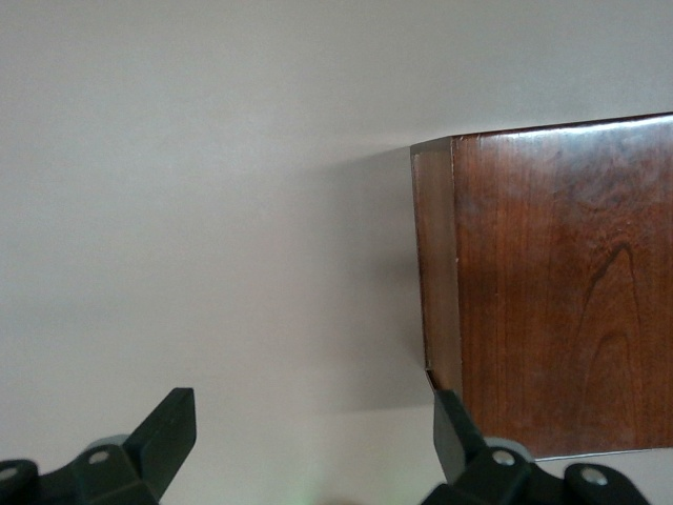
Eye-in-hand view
1. What's the z-distance of the box at x=557, y=285 from the camera?
38.7 cm
2. What's the z-distance of pixel x=423, y=294 from the camera?
58.5 cm
3. What's the z-distance of pixel x=108, y=87 from the camera?
54.3 cm
4. What's the z-distance of pixel x=271, y=107 from the camera?
55.0 cm
5. What's the z-distance of pixel x=437, y=465 from the camera?
67.2 cm
6. What's the z-distance of pixel x=293, y=255 from the camera?
59.3 cm
7. Judge whether pixel x=510, y=456 lies more than 5 cm away from the camera. Answer yes or no.
Yes
